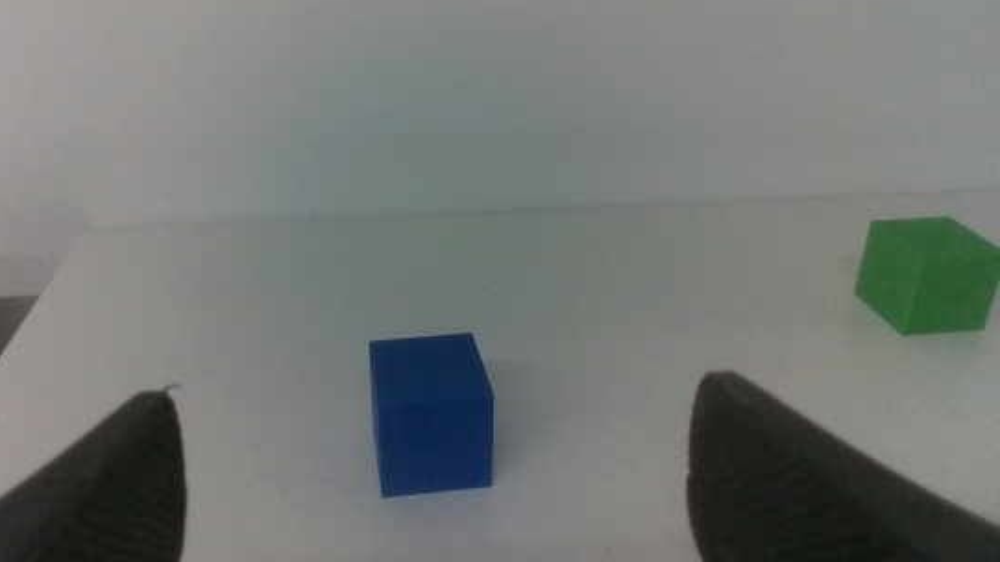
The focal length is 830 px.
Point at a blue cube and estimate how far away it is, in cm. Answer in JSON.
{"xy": [427, 411], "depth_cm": 35.4}
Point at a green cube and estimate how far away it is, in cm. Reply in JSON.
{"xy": [925, 274], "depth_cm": 45.9}
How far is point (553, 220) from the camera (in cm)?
62.6
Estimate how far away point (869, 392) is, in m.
0.432
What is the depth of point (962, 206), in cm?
62.9
